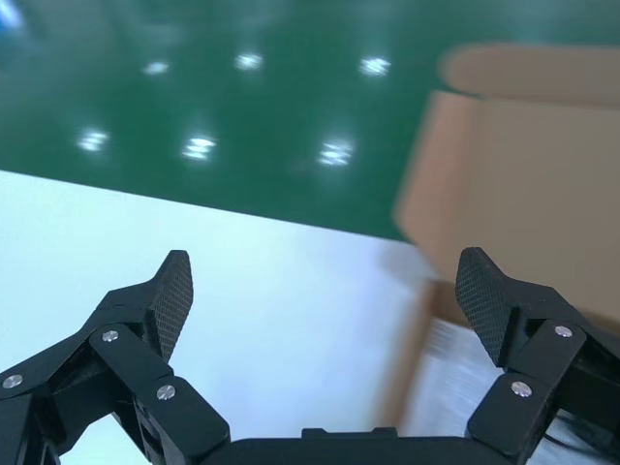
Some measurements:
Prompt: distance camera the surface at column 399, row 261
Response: Its depth is about 0.412 metres.

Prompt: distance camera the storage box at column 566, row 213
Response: Its depth is about 0.314 metres.

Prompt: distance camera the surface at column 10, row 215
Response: Its depth is about 0.547 metres.

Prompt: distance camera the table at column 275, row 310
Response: Its depth is about 0.402 metres.

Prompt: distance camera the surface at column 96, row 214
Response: Its depth is about 0.525 metres.

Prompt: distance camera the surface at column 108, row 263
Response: Its depth is about 0.473 metres.

